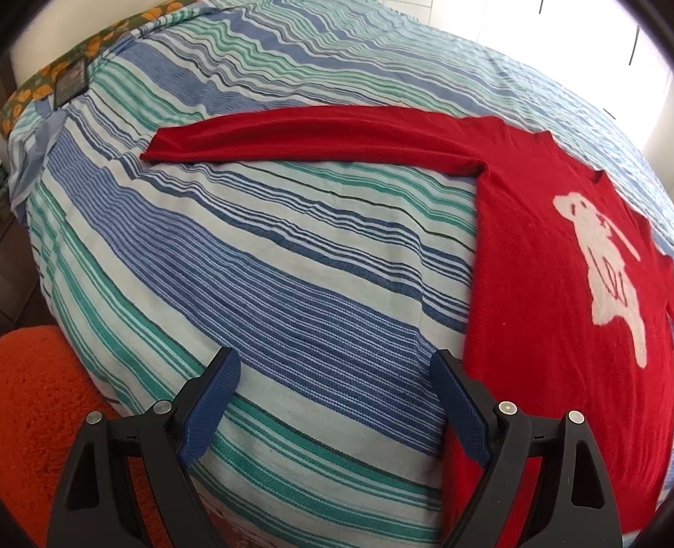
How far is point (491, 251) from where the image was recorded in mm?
170

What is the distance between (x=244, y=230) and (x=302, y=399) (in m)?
0.116

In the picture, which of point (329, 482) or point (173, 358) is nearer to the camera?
point (329, 482)

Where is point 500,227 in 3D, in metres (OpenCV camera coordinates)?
(0.131, -0.038, 0.184)

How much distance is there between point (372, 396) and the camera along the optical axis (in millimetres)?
121

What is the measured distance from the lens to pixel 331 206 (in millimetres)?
189

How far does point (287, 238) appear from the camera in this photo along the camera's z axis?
0.171 metres

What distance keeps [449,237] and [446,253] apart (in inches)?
0.63

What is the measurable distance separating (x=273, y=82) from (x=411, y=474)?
46.8cm

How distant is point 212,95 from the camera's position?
293 mm

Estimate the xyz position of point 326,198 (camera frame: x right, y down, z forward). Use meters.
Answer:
(-0.008, -0.056, 0.193)

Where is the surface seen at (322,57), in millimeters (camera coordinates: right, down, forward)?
(-26, -417, 391)

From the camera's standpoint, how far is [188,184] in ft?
0.647

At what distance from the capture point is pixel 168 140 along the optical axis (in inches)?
9.05

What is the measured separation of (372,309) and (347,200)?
0.088 metres

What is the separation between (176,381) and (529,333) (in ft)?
0.689

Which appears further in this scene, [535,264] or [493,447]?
[535,264]

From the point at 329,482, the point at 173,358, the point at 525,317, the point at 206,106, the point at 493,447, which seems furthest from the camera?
the point at 206,106

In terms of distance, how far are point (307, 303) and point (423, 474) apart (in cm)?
11.2

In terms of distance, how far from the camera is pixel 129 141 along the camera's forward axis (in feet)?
0.746

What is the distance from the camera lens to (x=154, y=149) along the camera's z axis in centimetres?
22.4

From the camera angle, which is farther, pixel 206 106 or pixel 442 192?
pixel 206 106

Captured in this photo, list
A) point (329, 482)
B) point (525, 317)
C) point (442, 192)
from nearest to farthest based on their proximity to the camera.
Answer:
point (329, 482), point (525, 317), point (442, 192)
